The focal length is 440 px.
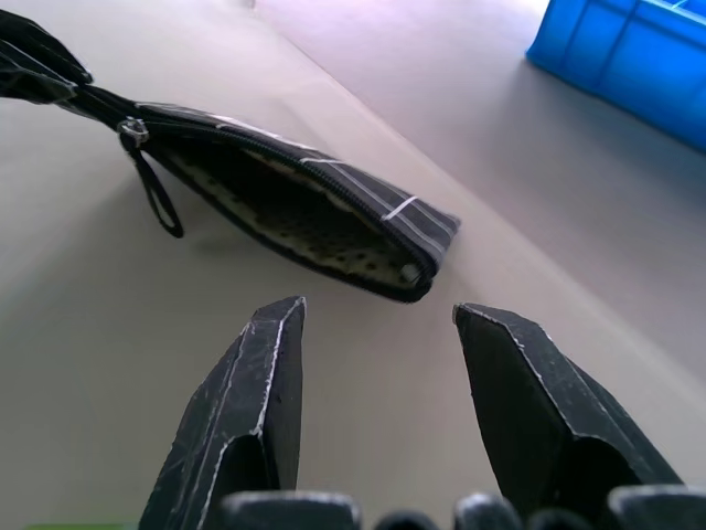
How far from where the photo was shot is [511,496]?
7.1 centimetres

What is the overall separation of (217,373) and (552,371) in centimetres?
5.1

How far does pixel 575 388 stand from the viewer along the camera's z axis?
6.4cm

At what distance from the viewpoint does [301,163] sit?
18.7cm

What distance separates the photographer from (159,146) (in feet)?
0.671

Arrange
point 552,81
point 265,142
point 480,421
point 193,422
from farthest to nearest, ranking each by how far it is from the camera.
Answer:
point 552,81 > point 265,142 > point 480,421 > point 193,422

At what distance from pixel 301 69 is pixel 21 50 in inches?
8.08

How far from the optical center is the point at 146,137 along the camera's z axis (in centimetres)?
19.6

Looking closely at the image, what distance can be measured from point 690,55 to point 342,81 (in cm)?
26.0

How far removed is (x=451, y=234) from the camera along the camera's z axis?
226 mm

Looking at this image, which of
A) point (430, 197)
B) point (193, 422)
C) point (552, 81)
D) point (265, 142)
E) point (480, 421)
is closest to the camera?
point (193, 422)

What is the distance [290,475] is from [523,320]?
1.90 inches

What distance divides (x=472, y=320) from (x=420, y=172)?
0.715 ft

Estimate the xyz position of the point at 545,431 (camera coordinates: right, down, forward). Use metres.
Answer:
(0.029, 0.024, 0.062)

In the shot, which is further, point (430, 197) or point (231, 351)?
point (430, 197)

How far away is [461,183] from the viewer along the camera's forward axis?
29.2 cm

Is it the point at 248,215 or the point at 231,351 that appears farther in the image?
the point at 248,215

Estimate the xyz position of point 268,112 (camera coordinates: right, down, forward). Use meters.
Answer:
(-0.058, -0.112, 0.318)

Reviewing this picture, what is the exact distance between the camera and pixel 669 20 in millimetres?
318

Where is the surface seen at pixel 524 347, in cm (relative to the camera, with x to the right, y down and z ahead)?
(2.9, 1.4, 7.1)

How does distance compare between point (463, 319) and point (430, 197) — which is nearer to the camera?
point (463, 319)

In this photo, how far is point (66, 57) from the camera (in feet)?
0.661

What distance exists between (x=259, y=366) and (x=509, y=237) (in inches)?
8.95
